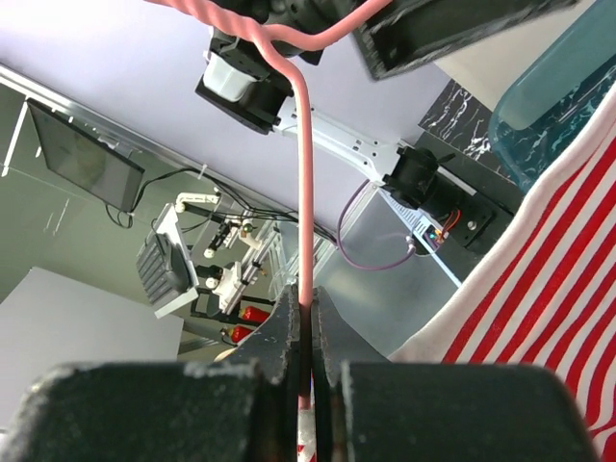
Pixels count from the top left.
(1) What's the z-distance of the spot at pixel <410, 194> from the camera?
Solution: 58.4 cm
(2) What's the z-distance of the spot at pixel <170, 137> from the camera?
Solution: 83.4 cm
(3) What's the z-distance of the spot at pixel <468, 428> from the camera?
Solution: 3.0 cm
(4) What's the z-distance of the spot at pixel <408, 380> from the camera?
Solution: 3.3 cm
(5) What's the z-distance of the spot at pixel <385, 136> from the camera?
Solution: 89.3 cm
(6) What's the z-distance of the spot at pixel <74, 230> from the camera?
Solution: 252.3 cm
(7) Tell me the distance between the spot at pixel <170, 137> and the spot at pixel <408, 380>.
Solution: 89.4 cm
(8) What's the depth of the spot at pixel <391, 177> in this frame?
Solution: 57.9 cm
